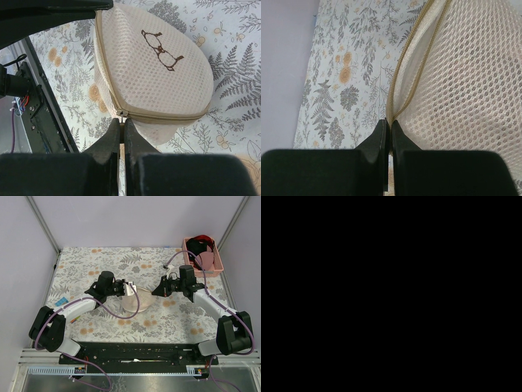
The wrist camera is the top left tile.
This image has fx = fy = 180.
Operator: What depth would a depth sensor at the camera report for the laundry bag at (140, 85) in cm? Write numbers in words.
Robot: fifteen centimetres
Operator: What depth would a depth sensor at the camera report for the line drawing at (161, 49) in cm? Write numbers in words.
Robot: seventeen centimetres
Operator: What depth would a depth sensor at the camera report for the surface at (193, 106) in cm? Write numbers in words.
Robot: sixteen centimetres
